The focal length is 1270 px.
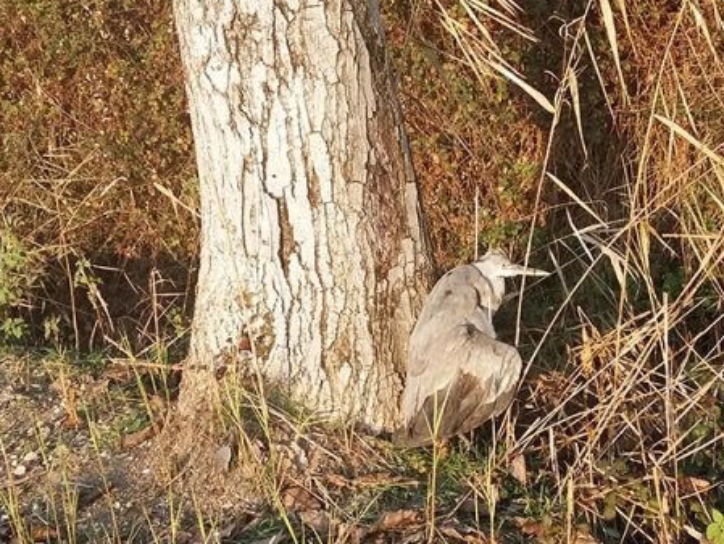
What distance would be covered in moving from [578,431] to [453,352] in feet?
1.95

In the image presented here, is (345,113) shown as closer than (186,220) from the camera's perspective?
Yes

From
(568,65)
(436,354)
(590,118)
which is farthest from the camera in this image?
(590,118)

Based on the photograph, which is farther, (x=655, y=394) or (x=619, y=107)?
(x=619, y=107)

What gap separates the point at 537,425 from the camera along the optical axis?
389 cm

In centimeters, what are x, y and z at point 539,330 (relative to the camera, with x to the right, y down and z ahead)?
(70, 23, 494)

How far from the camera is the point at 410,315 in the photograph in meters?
3.98

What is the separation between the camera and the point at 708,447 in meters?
3.97

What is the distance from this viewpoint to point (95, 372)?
190 inches

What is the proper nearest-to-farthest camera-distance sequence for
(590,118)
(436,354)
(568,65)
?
1. (436,354)
2. (568,65)
3. (590,118)

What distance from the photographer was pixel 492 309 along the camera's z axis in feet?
12.6

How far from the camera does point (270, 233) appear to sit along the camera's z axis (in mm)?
3855

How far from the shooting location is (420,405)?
12.5ft

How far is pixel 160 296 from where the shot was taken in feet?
18.3

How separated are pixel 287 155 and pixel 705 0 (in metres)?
2.02

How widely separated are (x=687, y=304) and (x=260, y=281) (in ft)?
4.64

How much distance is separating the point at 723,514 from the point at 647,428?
42cm

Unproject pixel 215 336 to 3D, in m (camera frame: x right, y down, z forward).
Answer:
(-0.46, 0.20, 4.03)

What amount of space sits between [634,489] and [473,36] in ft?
6.97

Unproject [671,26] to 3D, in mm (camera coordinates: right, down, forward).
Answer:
(1239, -980, 5038)

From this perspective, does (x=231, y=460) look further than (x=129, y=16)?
No

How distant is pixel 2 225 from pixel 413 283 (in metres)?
2.66

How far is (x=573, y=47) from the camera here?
4885 mm
